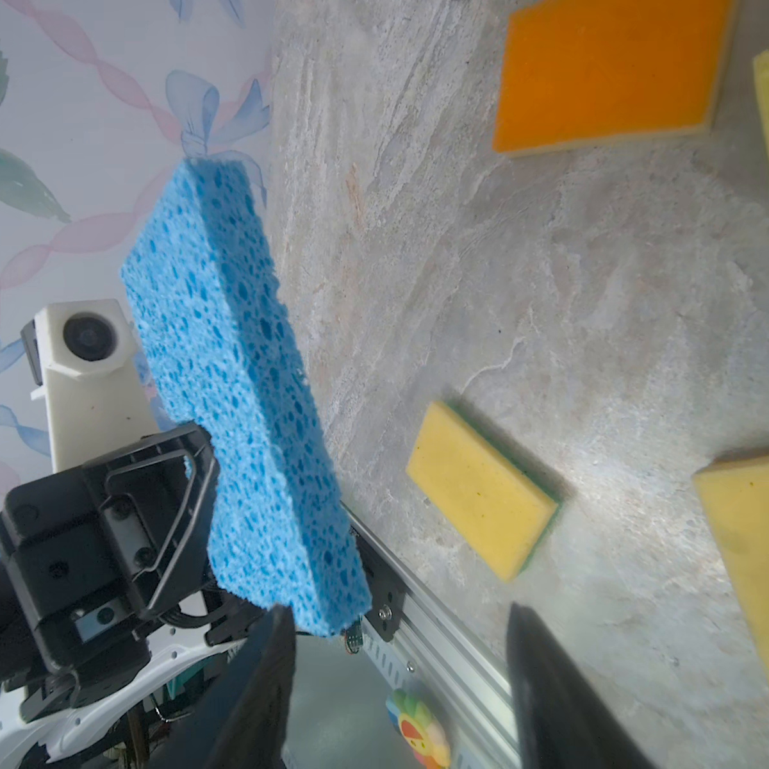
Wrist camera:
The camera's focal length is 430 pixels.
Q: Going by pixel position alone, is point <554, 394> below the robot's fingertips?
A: no
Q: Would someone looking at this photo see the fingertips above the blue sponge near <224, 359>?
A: no
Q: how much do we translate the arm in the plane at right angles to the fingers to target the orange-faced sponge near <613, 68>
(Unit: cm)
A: 10.9cm to the right; 12.3cm up
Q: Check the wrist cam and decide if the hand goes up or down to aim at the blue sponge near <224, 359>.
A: up
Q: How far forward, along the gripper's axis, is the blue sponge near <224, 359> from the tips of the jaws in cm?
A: about 4.7cm
